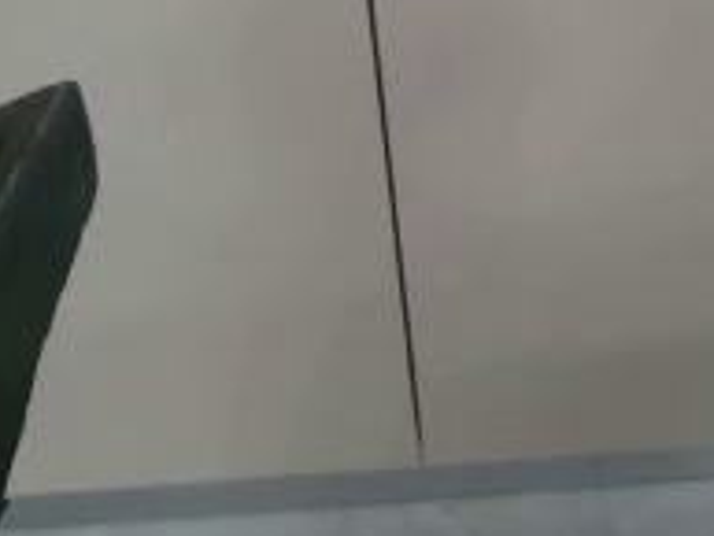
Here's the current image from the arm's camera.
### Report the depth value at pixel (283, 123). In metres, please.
Roughly 0.577 m

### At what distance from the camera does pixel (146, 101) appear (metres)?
Roughly 0.567 m

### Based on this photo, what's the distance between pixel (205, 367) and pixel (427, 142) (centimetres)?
Roughly 20.2 cm

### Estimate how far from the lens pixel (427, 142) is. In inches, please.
Roughly 23.0 in

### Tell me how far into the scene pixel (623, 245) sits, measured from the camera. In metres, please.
Roughly 0.637 m

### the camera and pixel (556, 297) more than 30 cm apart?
Yes

